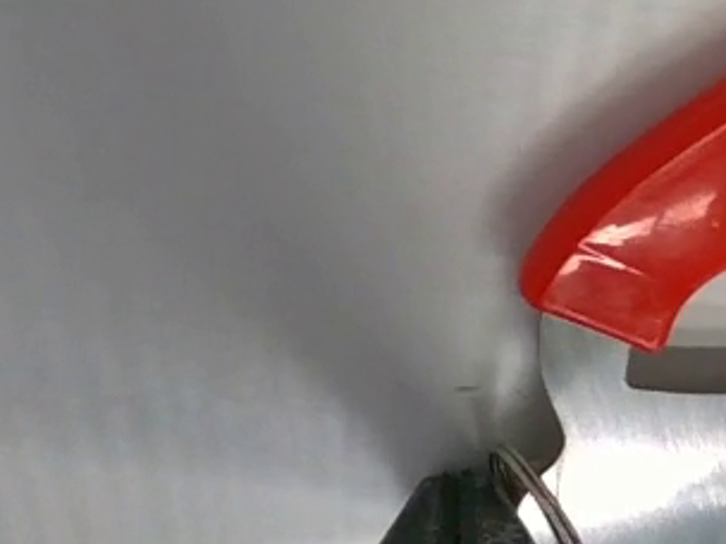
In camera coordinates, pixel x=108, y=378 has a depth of 134 mm.
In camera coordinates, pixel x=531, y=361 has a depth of 135 mm.
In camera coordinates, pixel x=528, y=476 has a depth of 144 mm.
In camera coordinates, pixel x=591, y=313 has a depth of 127 mm.
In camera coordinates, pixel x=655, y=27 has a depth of 110 mm.
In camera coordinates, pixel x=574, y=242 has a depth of 121 mm.
